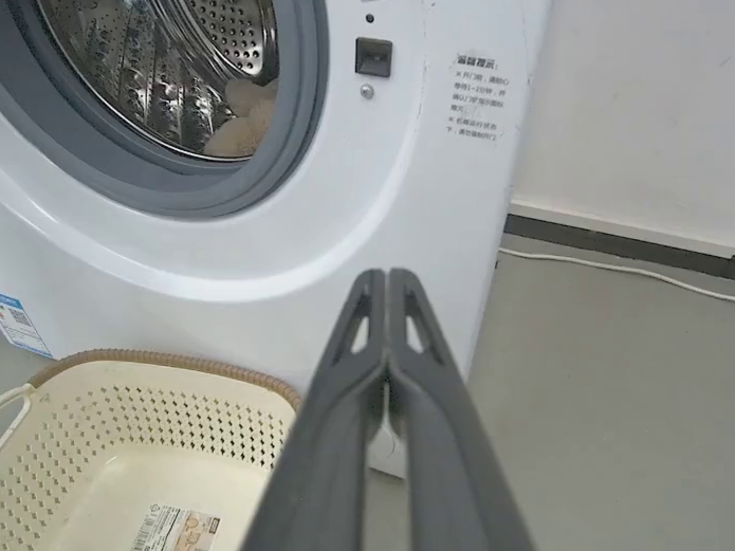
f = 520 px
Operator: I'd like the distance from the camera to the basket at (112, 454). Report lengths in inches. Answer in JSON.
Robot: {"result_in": 24.1}
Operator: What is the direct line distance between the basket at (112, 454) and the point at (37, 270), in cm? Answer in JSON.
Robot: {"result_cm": 22.9}
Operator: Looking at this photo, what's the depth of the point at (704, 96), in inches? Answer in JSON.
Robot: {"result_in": 27.8}
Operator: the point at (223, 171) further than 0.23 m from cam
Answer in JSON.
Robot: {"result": true}
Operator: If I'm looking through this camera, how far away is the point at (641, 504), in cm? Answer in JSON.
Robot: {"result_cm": 59.4}
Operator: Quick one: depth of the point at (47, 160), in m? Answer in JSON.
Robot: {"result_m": 0.472}
